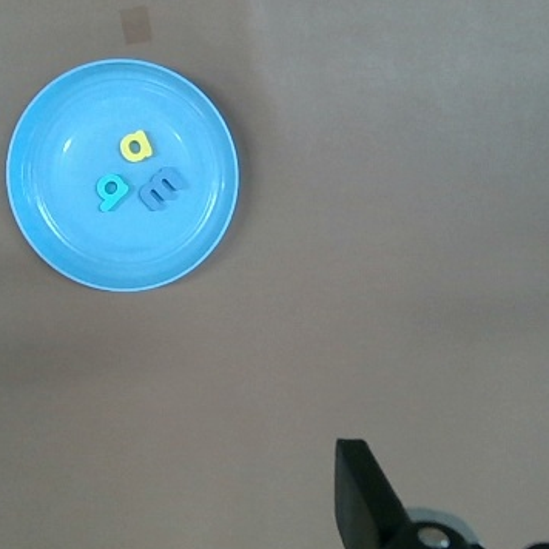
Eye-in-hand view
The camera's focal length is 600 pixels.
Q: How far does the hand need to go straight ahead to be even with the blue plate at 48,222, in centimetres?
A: About 37.1 cm.
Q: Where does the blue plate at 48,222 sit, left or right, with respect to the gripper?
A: Easy: left.
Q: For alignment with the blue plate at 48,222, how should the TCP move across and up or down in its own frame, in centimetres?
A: Go 12.4 cm left and 3.4 cm up.
